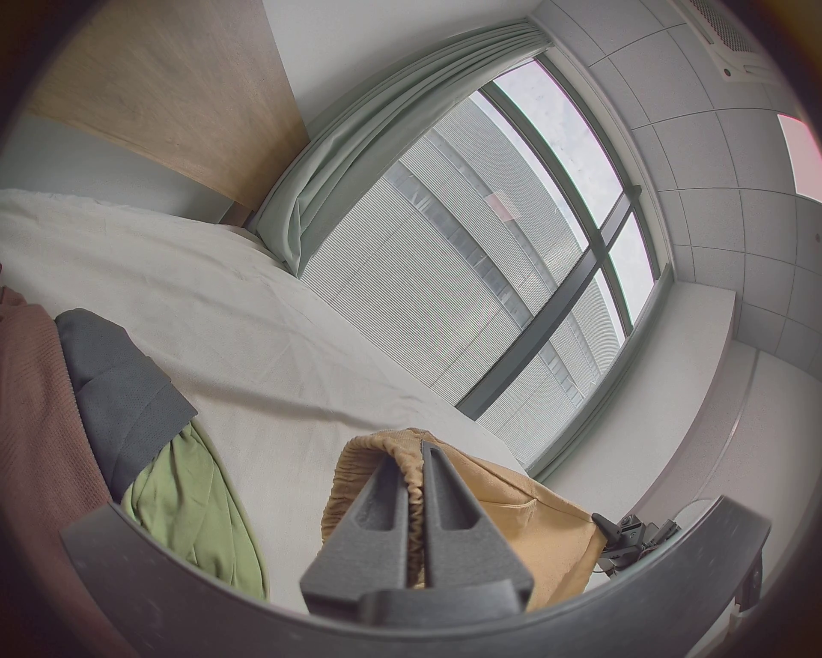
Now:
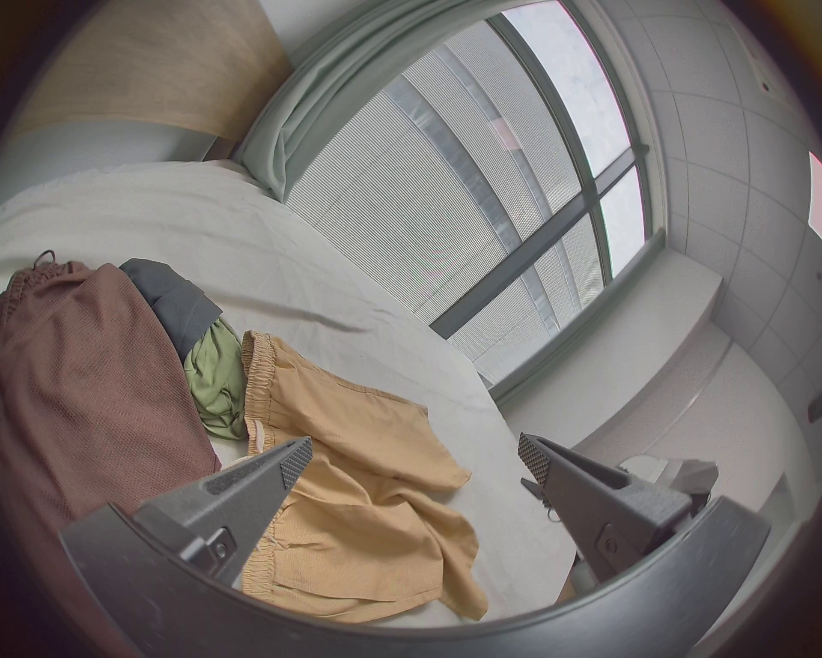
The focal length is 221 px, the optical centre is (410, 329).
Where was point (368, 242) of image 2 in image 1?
[383, 323]
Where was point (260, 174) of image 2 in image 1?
[274, 245]
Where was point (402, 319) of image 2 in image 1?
[427, 407]
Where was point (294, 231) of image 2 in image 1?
[306, 310]
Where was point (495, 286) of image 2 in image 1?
[518, 360]
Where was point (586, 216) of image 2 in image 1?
[598, 271]
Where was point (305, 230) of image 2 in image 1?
[318, 310]
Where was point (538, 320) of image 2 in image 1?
[560, 391]
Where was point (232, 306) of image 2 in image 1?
[218, 403]
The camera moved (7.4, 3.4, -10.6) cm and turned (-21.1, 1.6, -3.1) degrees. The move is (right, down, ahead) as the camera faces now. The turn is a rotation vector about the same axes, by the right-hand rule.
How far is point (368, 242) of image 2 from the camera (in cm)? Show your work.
Same point in image 1: (383, 323)
Lens distortion: small
With the camera's turn undone = (383, 323) rotated by (21.1, -1.6, 3.1) degrees = (377, 235)
Disparity in x = 377 - 368 = 9 px, too small to triangulate
Depth by eye ≈ 111.9 cm
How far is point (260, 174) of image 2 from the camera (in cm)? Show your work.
Same point in image 1: (274, 245)
Lens distortion: too large to triangulate
Depth by eye ≈ 67.7 cm
